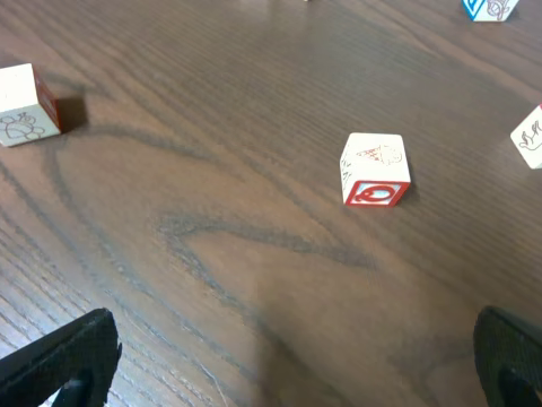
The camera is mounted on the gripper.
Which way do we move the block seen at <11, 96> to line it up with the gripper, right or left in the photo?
Right
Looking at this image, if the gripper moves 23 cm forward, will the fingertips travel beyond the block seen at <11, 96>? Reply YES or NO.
YES
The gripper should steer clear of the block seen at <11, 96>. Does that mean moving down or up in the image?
Down
